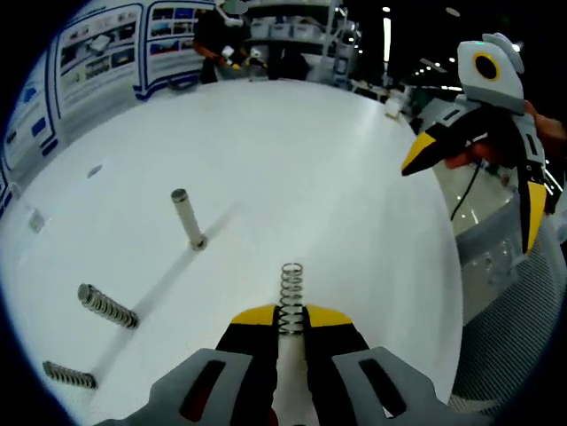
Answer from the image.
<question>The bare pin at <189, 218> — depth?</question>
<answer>around 122 mm</answer>
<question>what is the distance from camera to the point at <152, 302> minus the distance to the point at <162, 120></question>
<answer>around -266 mm</answer>
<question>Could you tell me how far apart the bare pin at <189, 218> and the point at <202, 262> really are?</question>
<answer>around 40 mm</answer>
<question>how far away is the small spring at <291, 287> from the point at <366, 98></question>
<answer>around 1444 mm</answer>
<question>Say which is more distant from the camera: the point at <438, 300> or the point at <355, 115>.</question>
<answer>the point at <355, 115></answer>
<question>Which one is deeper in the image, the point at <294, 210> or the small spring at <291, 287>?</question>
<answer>the point at <294, 210></answer>
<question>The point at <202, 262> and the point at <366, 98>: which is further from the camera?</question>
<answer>the point at <366, 98></answer>
